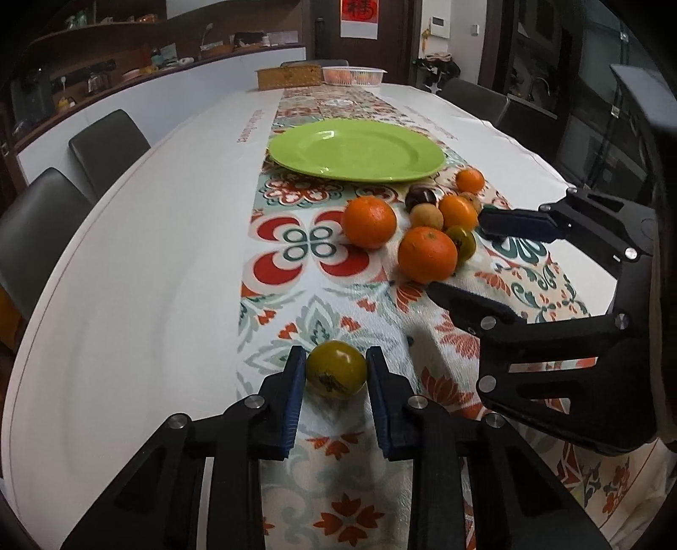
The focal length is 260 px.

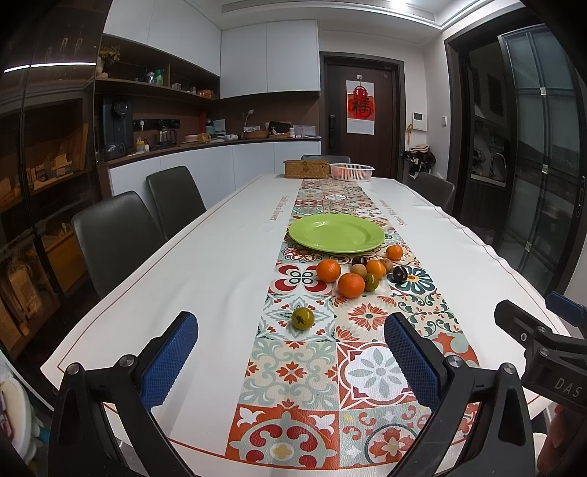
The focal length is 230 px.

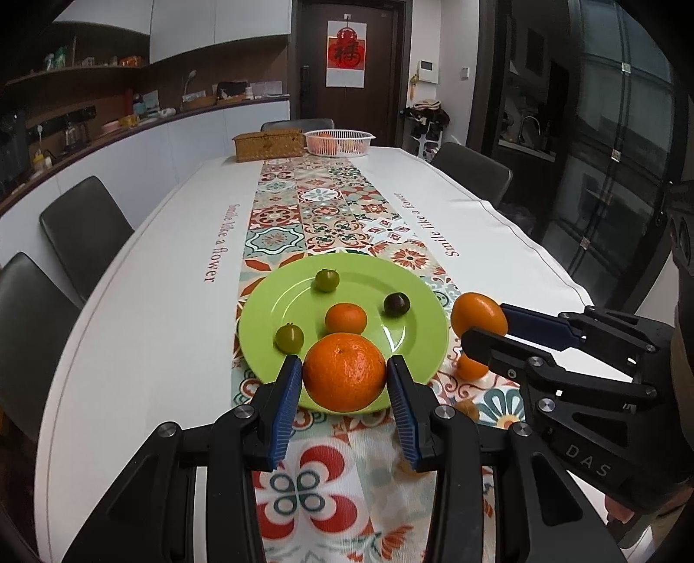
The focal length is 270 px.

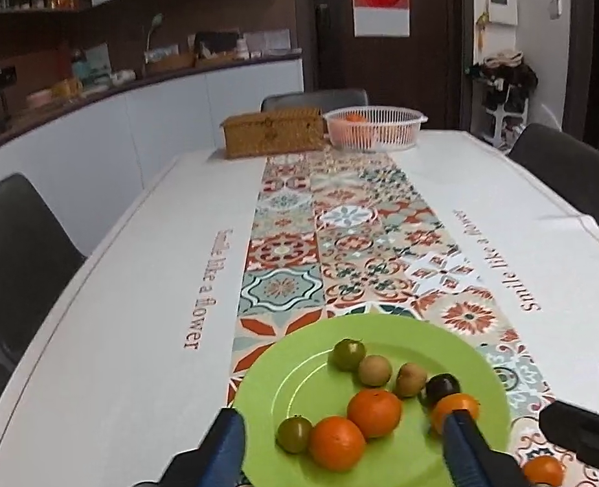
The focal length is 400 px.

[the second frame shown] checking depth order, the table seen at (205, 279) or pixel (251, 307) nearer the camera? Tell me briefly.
Closer: pixel (251, 307)
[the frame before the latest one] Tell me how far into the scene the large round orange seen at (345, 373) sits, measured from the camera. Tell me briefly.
4.4 inches from the camera.
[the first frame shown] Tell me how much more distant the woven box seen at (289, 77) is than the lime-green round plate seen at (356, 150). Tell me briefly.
18.2 inches behind.
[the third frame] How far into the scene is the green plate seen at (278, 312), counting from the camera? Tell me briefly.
11.4 inches.
